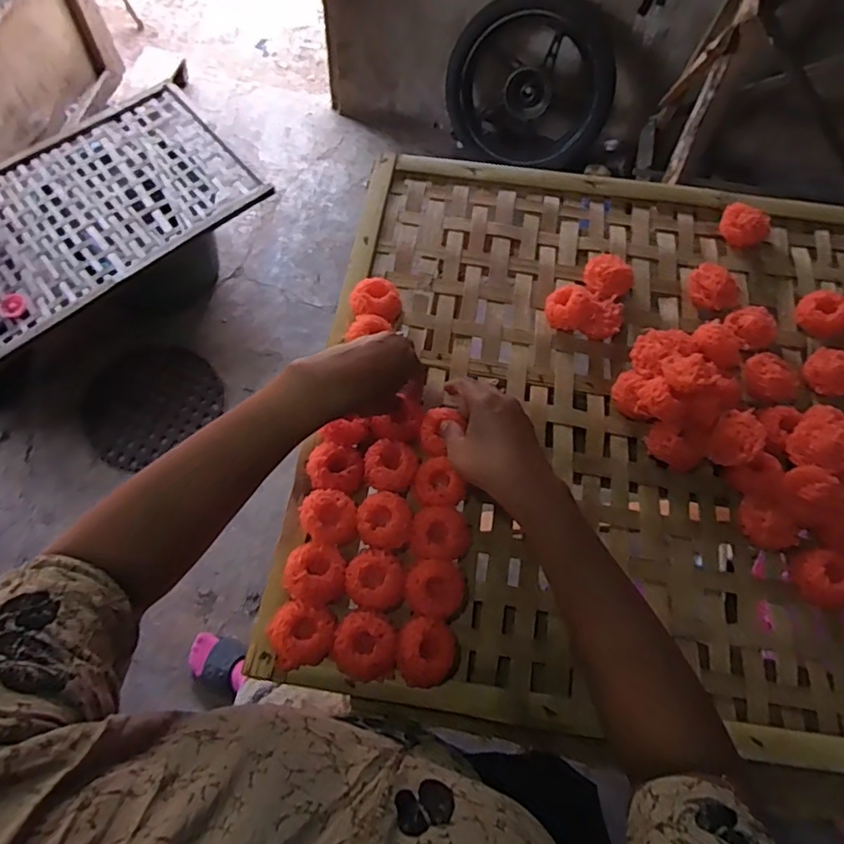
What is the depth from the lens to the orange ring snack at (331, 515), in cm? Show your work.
Opposite edges: (298, 518), (356, 518)
True span across the view: about 5.1 cm
Span in pixels = 356 - 298 = 58 px
Focal length: about 570 px
Distance from the camera = focal length * true span / span in pixels = 570 * 5.1 / 58 = 50.1 cm
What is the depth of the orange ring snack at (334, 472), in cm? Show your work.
Opposite edges: (305, 469), (363, 469)
True span across the view: about 5.4 cm
Span in pixels = 363 - 305 = 58 px
Distance from the camera = focal length * true span / span in pixels = 570 * 5.4 / 58 = 53.1 cm
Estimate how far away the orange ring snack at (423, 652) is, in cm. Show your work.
Opposite edges: (426, 617), (426, 688)
True span across the view: about 5.8 cm
Span in pixels = 688 - 617 = 71 px
Distance from the camera = focal length * true span / span in pixels = 570 * 5.8 / 71 = 46.6 cm
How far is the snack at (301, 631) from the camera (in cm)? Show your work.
Opposite edges: (265, 631), (334, 631)
True span across the view: about 5.7 cm
Span in pixels = 334 - 265 = 69 px
Distance from the camera = focal length * true span / span in pixels = 570 * 5.7 / 69 = 47.1 cm
